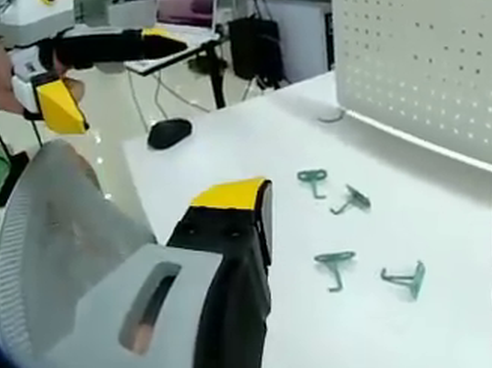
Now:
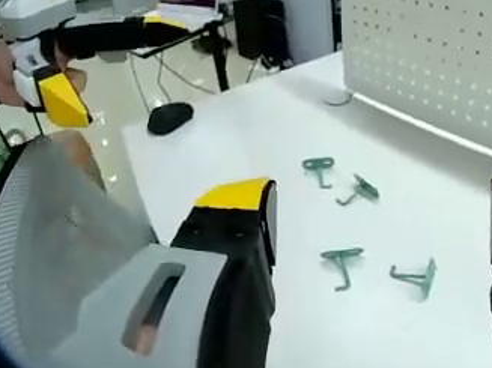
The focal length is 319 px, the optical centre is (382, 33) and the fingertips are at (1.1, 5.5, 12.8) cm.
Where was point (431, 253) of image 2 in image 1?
[419, 256]
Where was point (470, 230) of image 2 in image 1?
[459, 237]
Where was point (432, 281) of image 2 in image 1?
[420, 283]
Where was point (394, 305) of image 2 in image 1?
[385, 306]
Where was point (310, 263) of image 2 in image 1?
[305, 266]
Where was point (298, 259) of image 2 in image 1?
[293, 262]
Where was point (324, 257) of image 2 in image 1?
[317, 260]
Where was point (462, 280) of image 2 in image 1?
[451, 283]
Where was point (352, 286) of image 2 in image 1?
[344, 287]
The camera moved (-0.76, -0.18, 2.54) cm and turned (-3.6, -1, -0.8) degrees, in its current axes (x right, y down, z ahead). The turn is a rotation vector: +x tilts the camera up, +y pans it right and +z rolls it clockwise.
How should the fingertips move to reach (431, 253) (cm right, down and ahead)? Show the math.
In image 1: (419, 256)
Lens distortion: too large to triangulate
Estimated depth ≈ 26.8 cm
Right of the camera ≈ 5.0 cm
Down from the camera ≈ 22.7 cm
From the fingertips = (right, down, depth) - fingertips = (5.0, 22.7, 26.8) - (1.1, 5.5, 12.8) = (3.9, 17.2, 14.0) cm
Is that point where the fingertips would close? no
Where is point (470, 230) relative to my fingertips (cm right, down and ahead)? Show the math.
In image 1: (459, 237)
Lens distortion: too large to triangulate
Estimated depth ≈ 29.3 cm
Right of the camera ≈ 9.7 cm
Down from the camera ≈ 21.8 cm
From the fingertips = (right, down, depth) - fingertips = (9.7, 21.8, 29.3) - (1.1, 5.5, 12.8) = (8.6, 16.3, 16.5) cm
Is that point where the fingertips would close? no
